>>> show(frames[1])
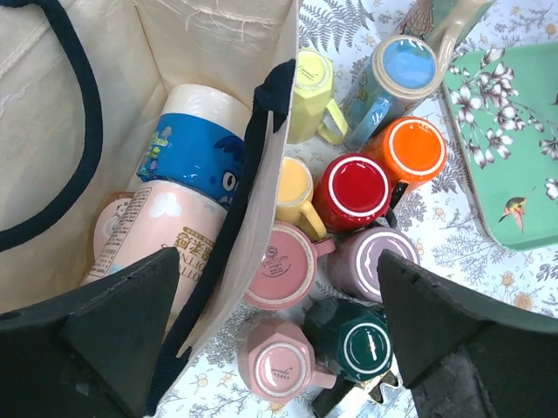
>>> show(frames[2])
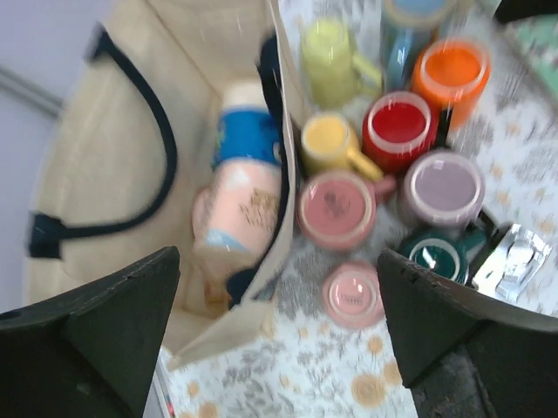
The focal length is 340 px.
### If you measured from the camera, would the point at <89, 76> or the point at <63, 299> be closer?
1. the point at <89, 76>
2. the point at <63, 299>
2. the point at <63, 299>

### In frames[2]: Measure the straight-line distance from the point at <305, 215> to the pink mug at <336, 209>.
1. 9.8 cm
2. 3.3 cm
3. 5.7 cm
2. 3.3 cm

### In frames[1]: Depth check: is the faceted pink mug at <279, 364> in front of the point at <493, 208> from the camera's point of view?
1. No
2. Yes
2. Yes

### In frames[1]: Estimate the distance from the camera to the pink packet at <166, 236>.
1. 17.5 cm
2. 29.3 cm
2. 29.3 cm

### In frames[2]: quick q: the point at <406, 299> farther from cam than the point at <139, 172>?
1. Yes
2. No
2. No

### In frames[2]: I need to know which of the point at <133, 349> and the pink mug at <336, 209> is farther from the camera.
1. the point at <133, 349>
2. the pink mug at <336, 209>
2. the pink mug at <336, 209>

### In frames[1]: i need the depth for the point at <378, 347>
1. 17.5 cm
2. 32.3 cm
2. 32.3 cm

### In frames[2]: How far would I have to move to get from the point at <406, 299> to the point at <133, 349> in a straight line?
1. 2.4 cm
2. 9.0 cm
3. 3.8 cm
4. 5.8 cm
2. 9.0 cm

